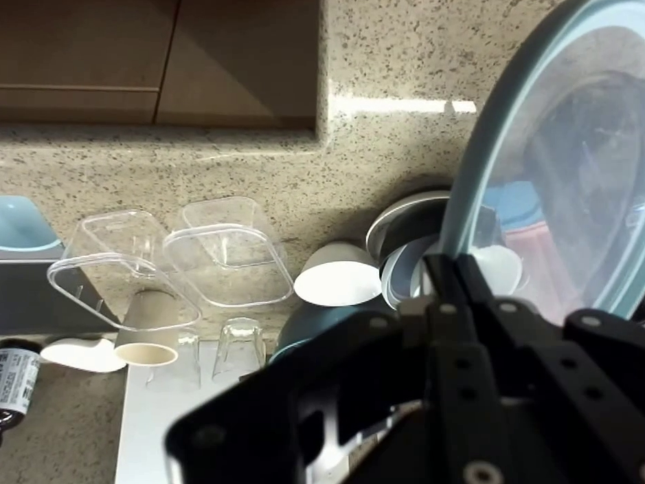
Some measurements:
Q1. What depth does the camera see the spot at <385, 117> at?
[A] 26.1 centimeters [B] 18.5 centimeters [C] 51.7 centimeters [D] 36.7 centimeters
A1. [C]

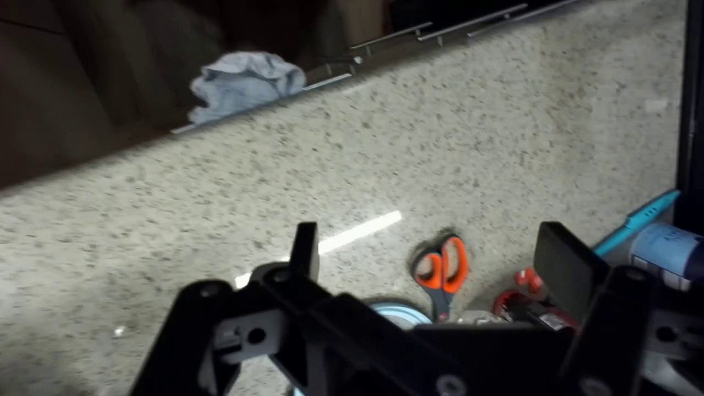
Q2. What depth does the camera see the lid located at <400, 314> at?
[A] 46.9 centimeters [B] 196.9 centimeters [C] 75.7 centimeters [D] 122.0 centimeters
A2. [A]

